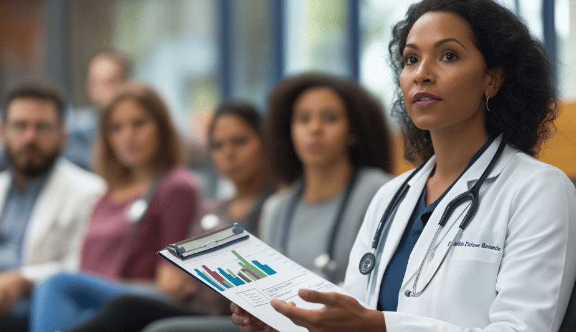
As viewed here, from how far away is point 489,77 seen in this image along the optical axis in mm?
1414

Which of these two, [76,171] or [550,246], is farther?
[76,171]

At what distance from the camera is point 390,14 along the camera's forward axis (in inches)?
168

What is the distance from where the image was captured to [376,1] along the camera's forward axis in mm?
4418

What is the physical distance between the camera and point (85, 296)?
2.69 metres

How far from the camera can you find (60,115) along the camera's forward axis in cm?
393

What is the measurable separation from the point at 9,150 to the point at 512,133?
338 centimetres

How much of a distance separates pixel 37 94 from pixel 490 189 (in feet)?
10.8

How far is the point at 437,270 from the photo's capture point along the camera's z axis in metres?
1.34

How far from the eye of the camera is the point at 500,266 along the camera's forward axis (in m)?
1.27

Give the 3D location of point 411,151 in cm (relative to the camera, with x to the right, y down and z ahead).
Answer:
(38, -4, 175)

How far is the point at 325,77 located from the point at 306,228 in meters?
0.77

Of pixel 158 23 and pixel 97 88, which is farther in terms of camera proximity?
pixel 158 23

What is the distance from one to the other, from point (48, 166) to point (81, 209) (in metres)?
0.45

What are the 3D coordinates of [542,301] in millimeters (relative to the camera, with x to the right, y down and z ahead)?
(521, 278, 1179)

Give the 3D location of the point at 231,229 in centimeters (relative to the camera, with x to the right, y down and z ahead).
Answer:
(-15, 17, 155)

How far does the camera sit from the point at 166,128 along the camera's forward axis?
11.3ft

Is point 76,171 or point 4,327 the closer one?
point 4,327

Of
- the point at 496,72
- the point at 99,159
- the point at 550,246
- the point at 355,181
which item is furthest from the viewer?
the point at 99,159

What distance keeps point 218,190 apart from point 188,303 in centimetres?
259

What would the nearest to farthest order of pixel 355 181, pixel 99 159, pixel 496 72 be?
1. pixel 496 72
2. pixel 355 181
3. pixel 99 159

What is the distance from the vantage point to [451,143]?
148 centimetres

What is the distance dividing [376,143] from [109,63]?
3574 millimetres
